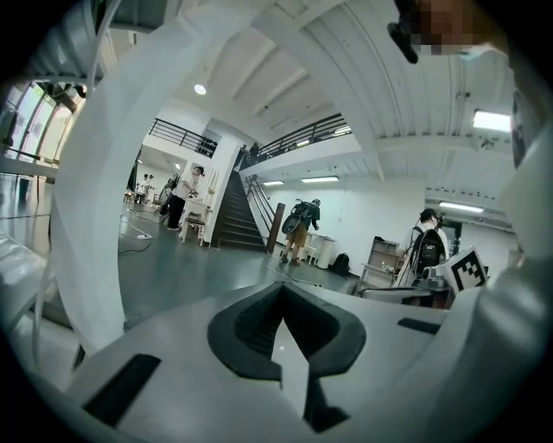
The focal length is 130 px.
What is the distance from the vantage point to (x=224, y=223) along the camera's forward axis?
9.614 feet

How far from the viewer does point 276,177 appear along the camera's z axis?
485.6 cm

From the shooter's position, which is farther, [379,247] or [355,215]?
[355,215]

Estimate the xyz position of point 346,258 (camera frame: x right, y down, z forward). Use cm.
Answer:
(153.9, 87.5, 272.4)

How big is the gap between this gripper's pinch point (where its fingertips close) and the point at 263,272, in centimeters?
190.9

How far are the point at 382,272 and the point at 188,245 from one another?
141.33 inches

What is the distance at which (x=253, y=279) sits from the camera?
1.523m

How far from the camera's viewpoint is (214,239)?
227.6 centimetres

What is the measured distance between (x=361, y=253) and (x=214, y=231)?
10.327ft

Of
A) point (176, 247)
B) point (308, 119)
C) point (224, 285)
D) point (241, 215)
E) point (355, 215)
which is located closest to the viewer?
point (224, 285)

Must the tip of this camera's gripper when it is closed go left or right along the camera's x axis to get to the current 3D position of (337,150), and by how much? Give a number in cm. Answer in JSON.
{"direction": "right", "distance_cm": 116.0}

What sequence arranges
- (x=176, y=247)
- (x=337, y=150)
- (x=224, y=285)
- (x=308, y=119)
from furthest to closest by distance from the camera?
1. (x=308, y=119)
2. (x=337, y=150)
3. (x=176, y=247)
4. (x=224, y=285)

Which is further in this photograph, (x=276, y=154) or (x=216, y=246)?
(x=276, y=154)

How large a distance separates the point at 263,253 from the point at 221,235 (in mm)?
1007

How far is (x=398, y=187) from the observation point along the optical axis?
2282 mm

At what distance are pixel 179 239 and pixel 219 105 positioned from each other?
6.337 metres

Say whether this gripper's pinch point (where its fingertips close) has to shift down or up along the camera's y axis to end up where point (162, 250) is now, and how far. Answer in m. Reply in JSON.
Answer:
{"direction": "down", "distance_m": 0.351}

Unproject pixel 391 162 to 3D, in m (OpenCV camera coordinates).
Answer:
(2.301, -1.178, 2.026)

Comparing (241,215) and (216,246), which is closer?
(216,246)

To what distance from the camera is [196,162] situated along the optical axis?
4.907 metres

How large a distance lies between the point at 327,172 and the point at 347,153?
4.746ft

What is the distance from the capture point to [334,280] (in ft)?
7.308

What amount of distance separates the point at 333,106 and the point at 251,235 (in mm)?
5688

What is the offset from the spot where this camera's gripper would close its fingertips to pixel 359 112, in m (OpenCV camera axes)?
(1.024, -1.429, 1.101)

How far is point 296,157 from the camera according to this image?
3.151 meters

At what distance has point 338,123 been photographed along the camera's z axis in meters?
2.762

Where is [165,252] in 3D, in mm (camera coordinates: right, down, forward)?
(-1486, 423, 1369)
